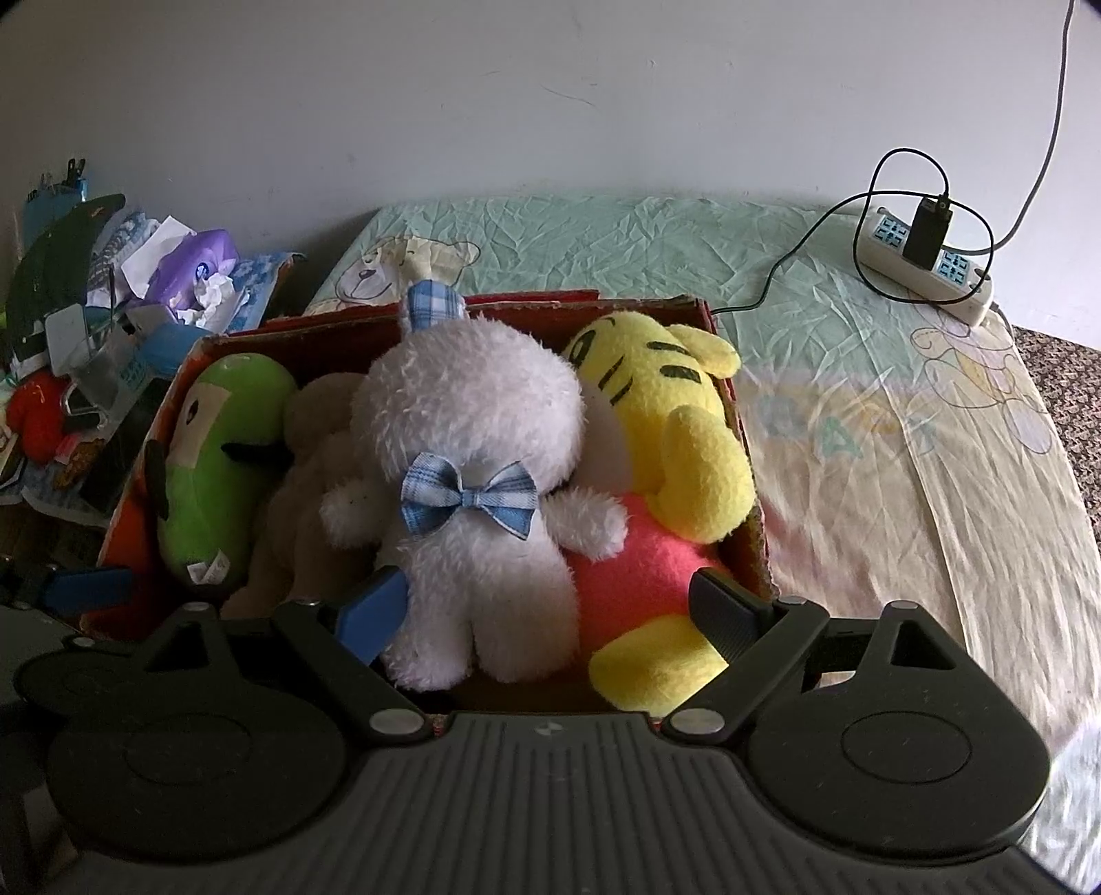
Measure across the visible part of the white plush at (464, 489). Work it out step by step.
True size: about 11.3 cm
Endpoints: (408, 334), (532, 679)
Apparent size = sqrt((532 - 408)^2 + (679 - 334)^2) = 367 px
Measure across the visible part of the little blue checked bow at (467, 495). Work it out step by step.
True size: about 3.9 cm
Endpoints: (401, 494), (537, 497)
Apparent size = sqrt((537 - 401)^2 + (497 - 494)^2) = 136 px
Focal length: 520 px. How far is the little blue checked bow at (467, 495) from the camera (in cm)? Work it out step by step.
Distance from the camera = focal length * true size / apparent size = 520 * 3.9 / 136 = 14.9 cm
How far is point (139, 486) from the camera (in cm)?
20.4
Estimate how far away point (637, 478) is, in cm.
16.7
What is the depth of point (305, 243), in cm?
61.7
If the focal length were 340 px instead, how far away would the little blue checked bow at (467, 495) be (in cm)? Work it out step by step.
Distance from the camera = focal length * true size / apparent size = 340 * 3.9 / 136 = 9.8 cm
